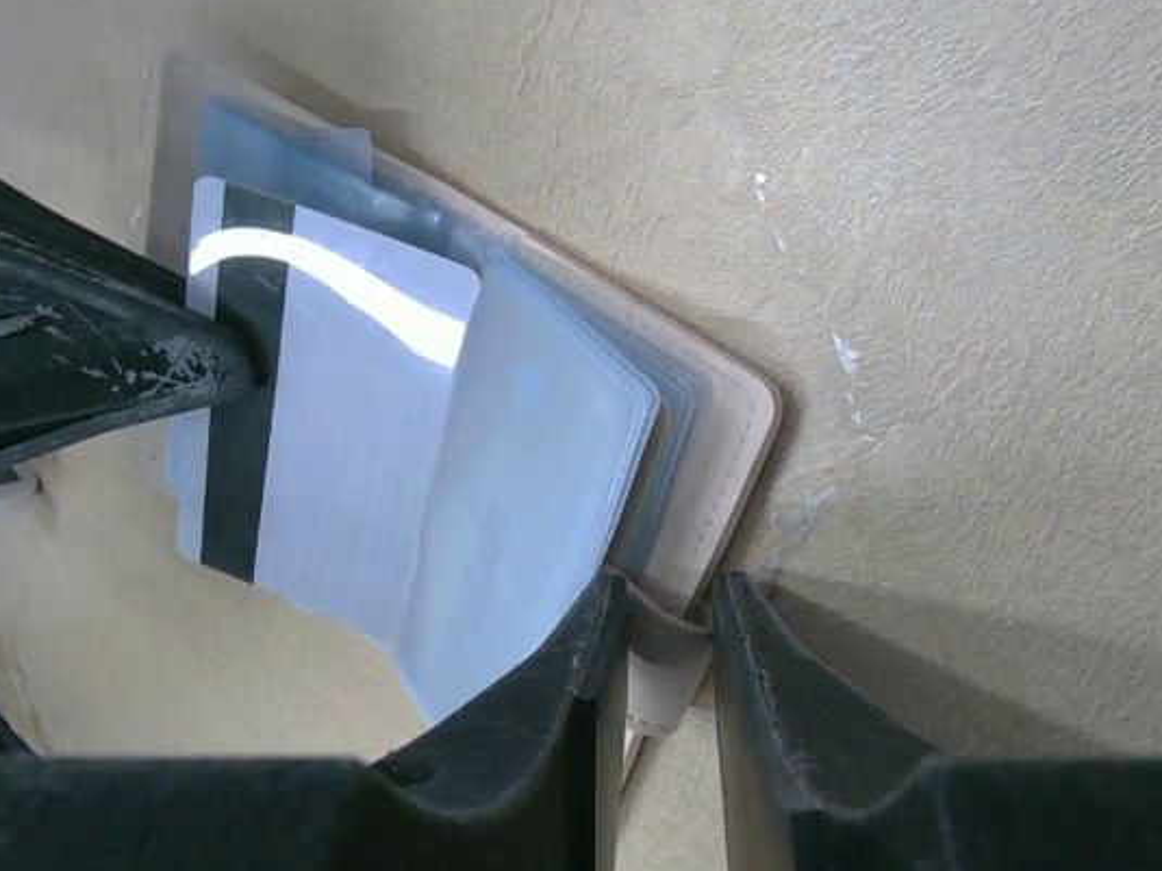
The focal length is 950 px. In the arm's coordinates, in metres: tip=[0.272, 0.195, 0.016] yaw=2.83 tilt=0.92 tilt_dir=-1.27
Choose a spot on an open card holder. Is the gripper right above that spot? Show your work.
Open card holder: at (728, 424)
Going straight down, the gripper lands at: (674, 587)
Offset right in the image ≈ 0.008 m
Offset up in the image ≈ 0.027 m
Image right, in the arm's axes = (cos(yaw), sin(yaw)) = (cos(2.83), sin(2.83)) = (-0.952, 0.307)
Image up, in the arm's axes = (-sin(yaw), cos(yaw)) = (-0.307, -0.952)
Move = offset right × image right + offset up × image up = 0.008 × (-0.952, 0.307) + 0.027 × (-0.307, -0.952) = (-0.016, -0.023) m
Goal = tip + move = (0.272, 0.195) + (-0.016, -0.023) = (0.256, 0.172) m
Distance to move = √((-0.016)² + (-0.023)²) = 0.028 m
Lined up (within 0.02 m)? 0.028 ≥ 0.02, so no
